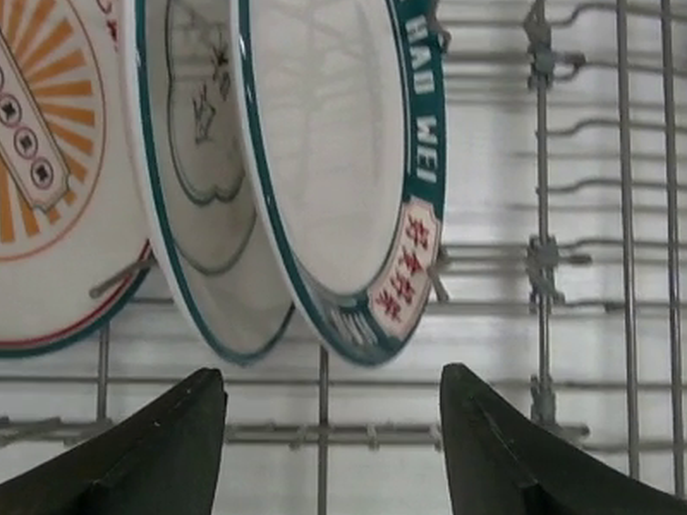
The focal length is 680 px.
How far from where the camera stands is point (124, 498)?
0.084 m

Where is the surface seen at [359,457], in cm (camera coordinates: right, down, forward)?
(0.9, 10.6, 35.6)

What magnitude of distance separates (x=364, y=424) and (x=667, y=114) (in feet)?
0.745

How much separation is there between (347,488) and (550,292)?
0.148m

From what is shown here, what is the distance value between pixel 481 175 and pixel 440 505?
0.178 m

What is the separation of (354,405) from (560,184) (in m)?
0.163

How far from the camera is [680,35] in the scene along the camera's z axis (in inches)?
14.89

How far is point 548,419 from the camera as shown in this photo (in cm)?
34.8

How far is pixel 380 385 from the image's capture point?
0.357 metres

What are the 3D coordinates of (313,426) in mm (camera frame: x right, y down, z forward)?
(-16, 90, 356)

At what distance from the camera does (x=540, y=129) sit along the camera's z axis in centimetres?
33.5

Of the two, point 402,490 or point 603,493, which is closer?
point 603,493

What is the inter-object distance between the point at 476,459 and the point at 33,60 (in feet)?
0.813

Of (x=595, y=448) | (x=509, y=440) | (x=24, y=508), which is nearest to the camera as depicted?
(x=24, y=508)

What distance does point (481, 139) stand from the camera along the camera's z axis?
0.372m

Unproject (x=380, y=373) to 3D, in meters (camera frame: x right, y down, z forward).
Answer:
(0.020, 0.062, 0.358)

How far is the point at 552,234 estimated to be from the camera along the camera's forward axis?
0.366 metres

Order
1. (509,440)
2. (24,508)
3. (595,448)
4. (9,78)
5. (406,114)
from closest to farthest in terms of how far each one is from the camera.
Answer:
(24,508)
(509,440)
(9,78)
(406,114)
(595,448)

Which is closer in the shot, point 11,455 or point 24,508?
point 24,508

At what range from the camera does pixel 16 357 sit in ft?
0.805

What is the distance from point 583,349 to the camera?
360 mm

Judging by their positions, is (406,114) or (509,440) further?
(406,114)

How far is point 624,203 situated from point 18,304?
275 mm
